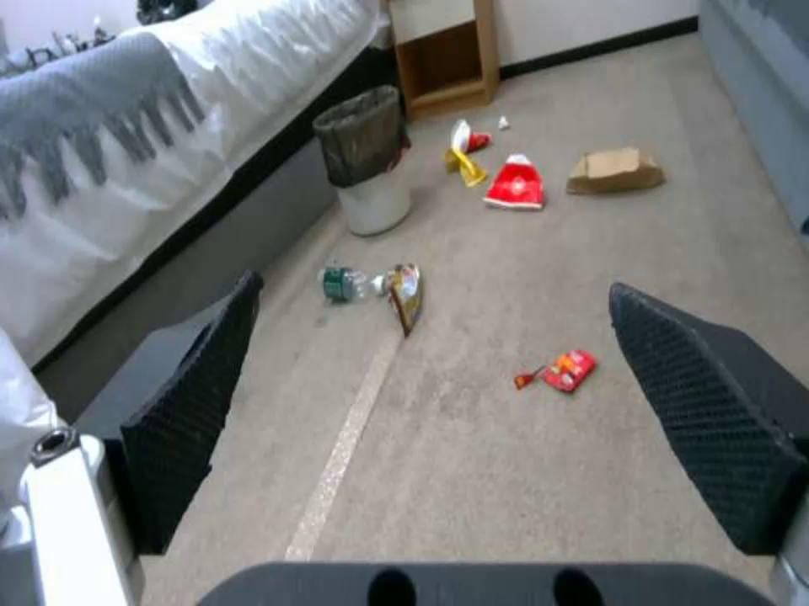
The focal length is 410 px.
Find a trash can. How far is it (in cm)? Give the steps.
Location: (361, 133)
Endpoints: (328, 174), (403, 152)
Apparent size = √((403 − 328)² + (174 − 152)²) = 78 px
Actual size ≈ 21.2 cm
Depth = focal length × actual size / apparent size = 410 × 21.2 / 78 = 111.4 cm
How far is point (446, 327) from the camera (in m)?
0.806
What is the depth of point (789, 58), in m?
0.650
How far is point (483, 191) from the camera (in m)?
1.188
